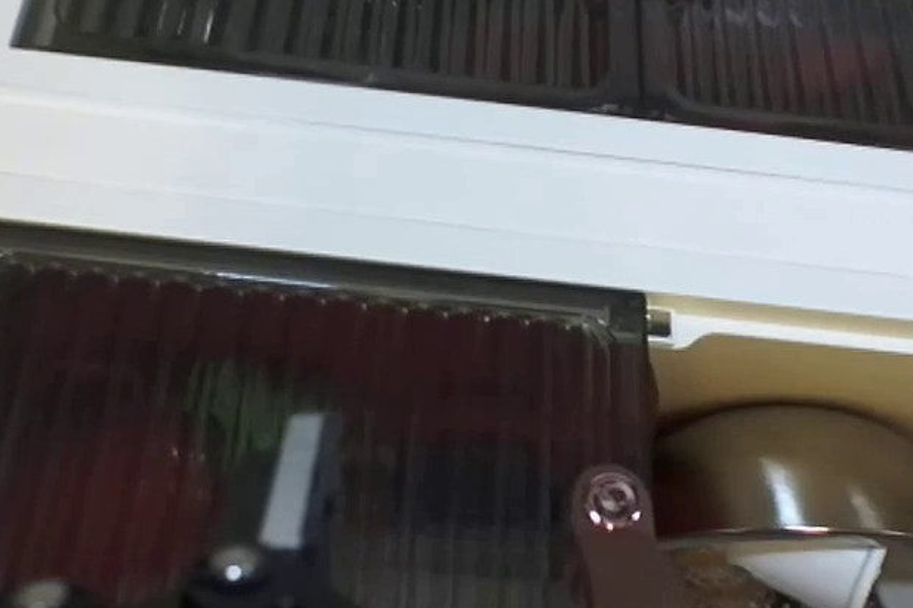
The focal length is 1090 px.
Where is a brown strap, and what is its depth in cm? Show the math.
Pixel: (632, 585)
Endpoints: (583, 584), (672, 570)
Size in the image = sqrt((672 - 583)^2 + (584 - 570)^2) = 90 px
True size ≈ 2.2 cm
Distance = focal length * true size / size in the image = 1090 * 2.2 / 90 = 26.6 cm
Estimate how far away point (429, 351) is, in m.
0.303
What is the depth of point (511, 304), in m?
0.308
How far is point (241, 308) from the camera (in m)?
0.304
